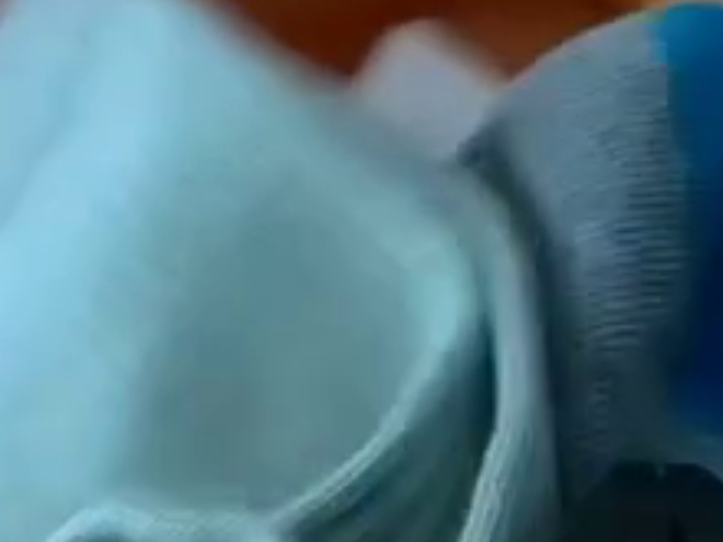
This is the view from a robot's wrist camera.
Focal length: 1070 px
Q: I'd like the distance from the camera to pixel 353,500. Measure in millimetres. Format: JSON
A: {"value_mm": 104}
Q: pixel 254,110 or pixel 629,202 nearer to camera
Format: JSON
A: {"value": "pixel 629,202"}
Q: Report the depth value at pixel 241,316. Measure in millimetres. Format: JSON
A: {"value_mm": 123}
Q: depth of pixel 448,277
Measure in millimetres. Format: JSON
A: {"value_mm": 111}
